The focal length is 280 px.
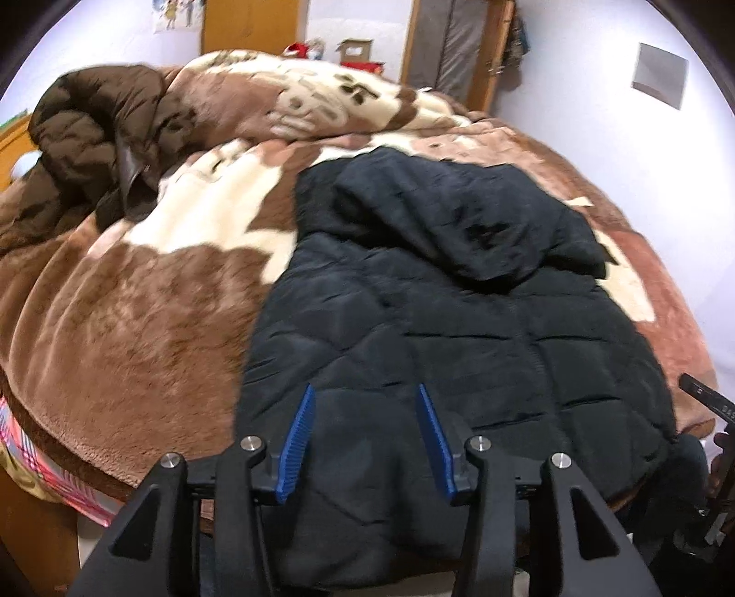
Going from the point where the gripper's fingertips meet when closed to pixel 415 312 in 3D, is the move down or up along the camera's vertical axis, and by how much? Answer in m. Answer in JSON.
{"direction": "up", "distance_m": 0.038}

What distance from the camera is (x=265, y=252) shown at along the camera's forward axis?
0.327m

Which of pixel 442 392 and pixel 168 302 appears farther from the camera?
pixel 168 302

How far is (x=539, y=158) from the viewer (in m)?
0.745

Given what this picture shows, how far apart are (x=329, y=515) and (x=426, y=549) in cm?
6.2

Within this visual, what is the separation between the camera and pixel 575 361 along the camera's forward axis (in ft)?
0.747

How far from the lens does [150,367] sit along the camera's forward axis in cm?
19.6

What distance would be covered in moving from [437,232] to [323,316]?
16.1 cm

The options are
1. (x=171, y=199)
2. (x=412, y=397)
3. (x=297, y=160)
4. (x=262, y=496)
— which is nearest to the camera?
(x=262, y=496)

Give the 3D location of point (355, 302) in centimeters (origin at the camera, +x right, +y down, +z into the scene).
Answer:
(-0.7, -1.1, 23.5)

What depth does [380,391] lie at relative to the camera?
0.605 feet

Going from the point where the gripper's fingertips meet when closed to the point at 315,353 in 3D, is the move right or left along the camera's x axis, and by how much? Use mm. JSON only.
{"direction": "left", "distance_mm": 33}

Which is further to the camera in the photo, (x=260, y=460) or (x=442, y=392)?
(x=442, y=392)

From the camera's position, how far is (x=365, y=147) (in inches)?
22.61

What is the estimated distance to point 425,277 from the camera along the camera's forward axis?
28.8 centimetres

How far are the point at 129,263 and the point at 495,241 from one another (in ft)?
1.604

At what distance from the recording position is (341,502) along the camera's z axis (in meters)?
0.124

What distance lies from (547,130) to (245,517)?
246.6 cm

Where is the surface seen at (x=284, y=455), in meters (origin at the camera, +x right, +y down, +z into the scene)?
(-0.023, 0.041, 0.073)

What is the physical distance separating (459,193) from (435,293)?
0.455 feet

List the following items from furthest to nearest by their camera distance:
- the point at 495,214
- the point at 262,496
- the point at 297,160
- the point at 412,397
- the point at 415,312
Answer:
the point at 297,160
the point at 495,214
the point at 415,312
the point at 412,397
the point at 262,496

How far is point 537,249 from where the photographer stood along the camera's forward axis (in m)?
0.304

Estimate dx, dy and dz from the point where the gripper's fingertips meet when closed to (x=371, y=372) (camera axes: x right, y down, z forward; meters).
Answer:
(0.006, 0.005, 0.061)

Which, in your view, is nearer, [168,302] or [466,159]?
[168,302]

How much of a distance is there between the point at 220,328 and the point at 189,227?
21.9 cm

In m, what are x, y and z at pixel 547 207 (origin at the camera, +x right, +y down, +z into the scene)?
(0.274, -0.161, 0.333)

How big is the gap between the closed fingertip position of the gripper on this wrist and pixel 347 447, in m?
0.043
